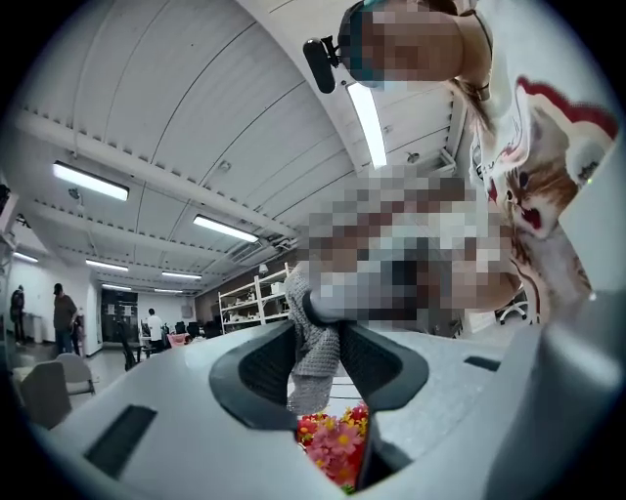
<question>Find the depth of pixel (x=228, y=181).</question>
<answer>190 centimeters</answer>
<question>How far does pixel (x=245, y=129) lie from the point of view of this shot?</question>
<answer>132 centimeters</answer>
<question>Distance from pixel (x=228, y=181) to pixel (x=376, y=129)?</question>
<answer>207 centimeters</answer>
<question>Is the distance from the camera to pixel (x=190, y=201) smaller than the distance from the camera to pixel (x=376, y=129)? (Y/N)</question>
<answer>N</answer>
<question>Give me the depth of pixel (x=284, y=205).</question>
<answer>278 centimeters</answer>
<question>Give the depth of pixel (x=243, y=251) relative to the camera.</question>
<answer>366 centimeters</answer>
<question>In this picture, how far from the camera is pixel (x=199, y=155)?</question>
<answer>137 centimeters</answer>
